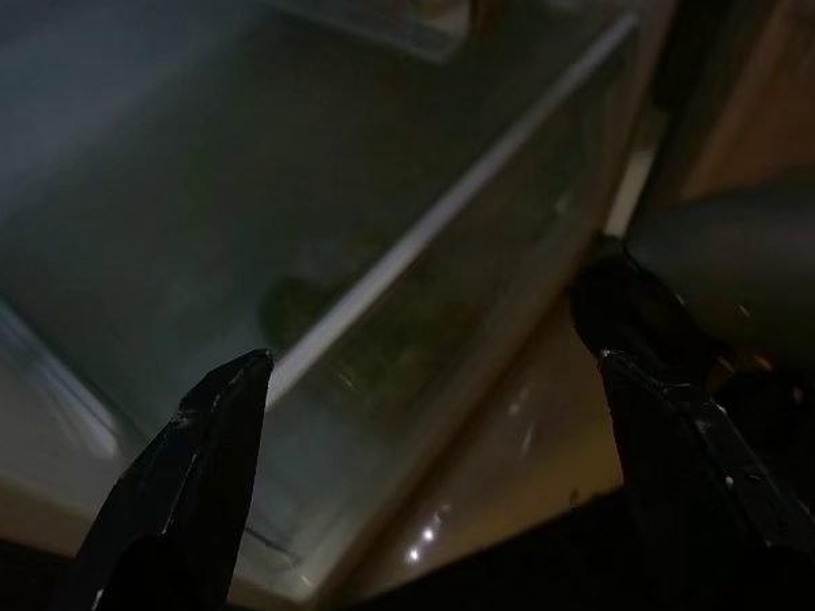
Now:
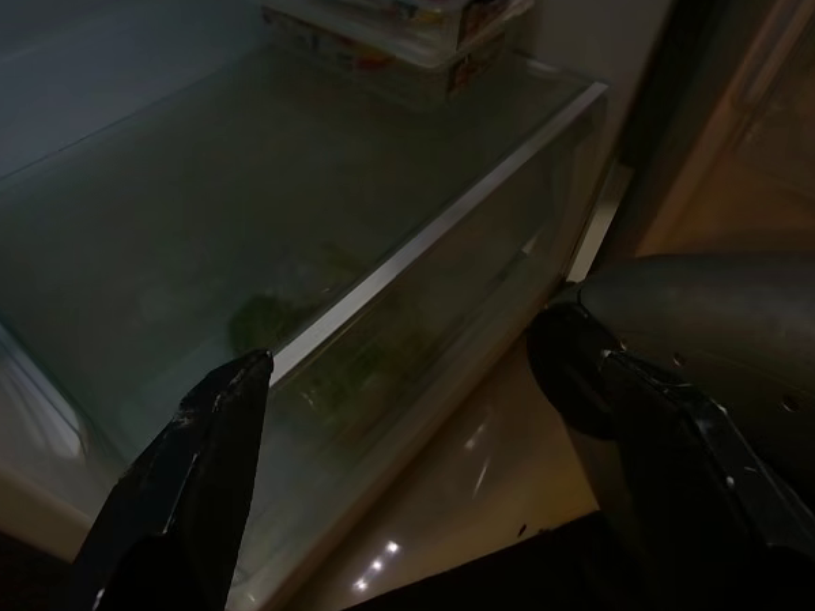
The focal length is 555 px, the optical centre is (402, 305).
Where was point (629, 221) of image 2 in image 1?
[669, 164]
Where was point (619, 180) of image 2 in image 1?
[656, 120]
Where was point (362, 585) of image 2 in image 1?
[415, 556]
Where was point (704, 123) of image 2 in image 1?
[751, 46]
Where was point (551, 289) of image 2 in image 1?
[590, 243]
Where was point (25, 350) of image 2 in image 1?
[55, 353]
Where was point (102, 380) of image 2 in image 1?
[134, 377]
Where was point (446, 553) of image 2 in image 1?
[499, 522]
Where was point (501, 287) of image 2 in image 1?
[535, 247]
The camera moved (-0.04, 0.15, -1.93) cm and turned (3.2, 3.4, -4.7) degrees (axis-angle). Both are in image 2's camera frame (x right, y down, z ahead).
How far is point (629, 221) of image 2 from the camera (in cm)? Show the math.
In image 1: (669, 164)
Lens distortion: small
With the camera's turn undone = (669, 164) rotated by (-3.2, -3.4, 4.7) degrees = (636, 220)
Disparity in x = 636 - 629 = 7 px, too small to triangulate
Depth by eye ≈ 56.8 cm
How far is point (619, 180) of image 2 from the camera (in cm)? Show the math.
In image 1: (656, 120)
Lens distortion: small
With the camera's turn undone = (656, 120) rotated by (-3.2, -3.4, 4.7) degrees = (626, 177)
Disparity in x = 626 - 619 = 7 px, too small to triangulate
Depth by eye ≈ 56.0 cm
